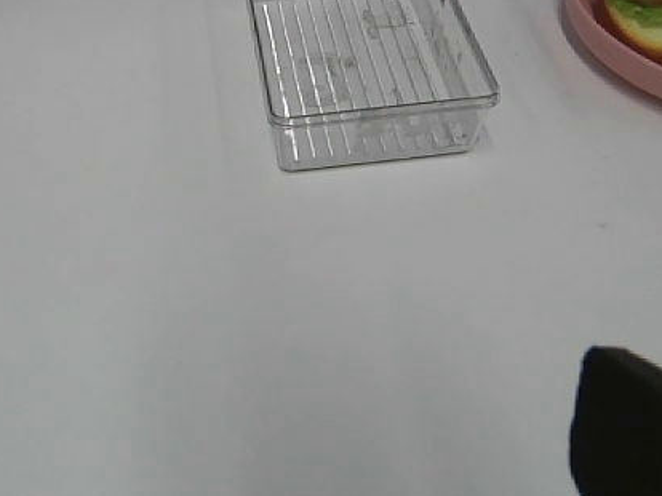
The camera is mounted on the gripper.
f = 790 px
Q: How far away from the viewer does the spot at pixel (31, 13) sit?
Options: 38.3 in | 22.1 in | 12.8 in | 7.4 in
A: 22.1 in
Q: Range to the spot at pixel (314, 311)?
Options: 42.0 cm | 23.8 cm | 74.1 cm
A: 42.0 cm
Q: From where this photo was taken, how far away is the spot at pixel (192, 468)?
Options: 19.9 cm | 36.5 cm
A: 36.5 cm
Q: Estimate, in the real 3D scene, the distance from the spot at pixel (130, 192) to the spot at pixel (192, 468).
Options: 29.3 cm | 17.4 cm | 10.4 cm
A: 17.4 cm
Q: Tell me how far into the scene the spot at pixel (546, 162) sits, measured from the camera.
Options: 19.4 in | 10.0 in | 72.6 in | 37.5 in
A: 19.4 in
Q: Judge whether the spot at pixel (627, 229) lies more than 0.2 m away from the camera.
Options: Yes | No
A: Yes
